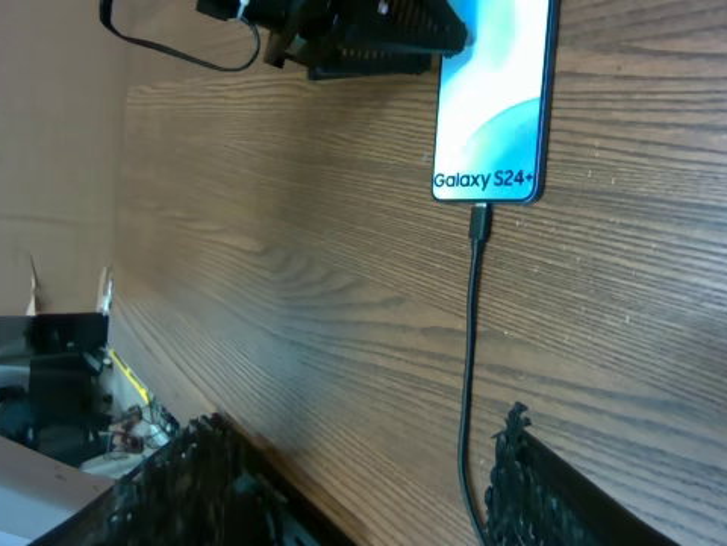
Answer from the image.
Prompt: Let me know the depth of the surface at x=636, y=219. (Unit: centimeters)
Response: About 24.0 cm.

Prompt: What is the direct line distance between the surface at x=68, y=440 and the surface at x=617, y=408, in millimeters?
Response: About 3665 mm.

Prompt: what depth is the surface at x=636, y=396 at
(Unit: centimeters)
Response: About 24.0 cm.

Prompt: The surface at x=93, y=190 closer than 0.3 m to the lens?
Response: No.

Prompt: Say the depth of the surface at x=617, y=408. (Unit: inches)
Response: About 9.7 in.

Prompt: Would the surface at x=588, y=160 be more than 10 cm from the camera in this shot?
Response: Yes.

